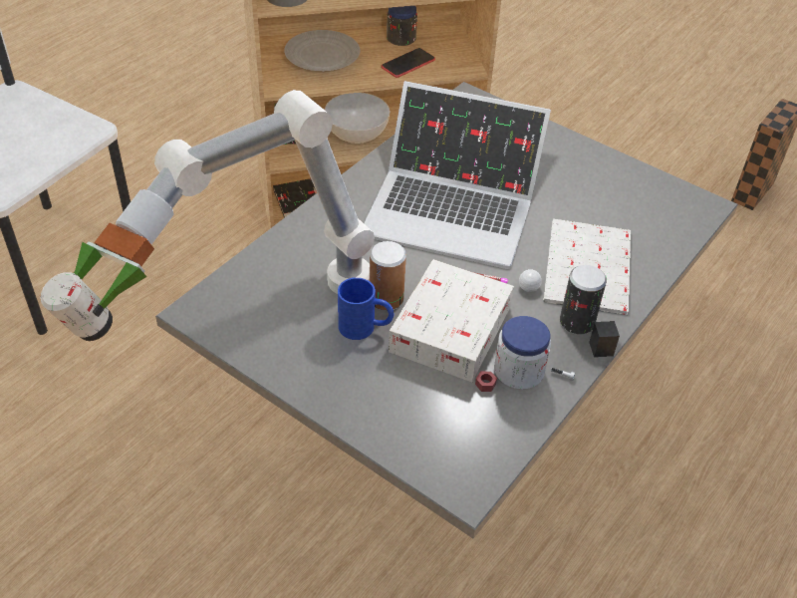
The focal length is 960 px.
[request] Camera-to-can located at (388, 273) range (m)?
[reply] 1.73 meters
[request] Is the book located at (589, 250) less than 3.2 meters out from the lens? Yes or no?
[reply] yes
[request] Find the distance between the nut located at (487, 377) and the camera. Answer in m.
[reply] 1.69 meters
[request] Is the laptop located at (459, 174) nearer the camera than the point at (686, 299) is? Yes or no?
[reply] yes
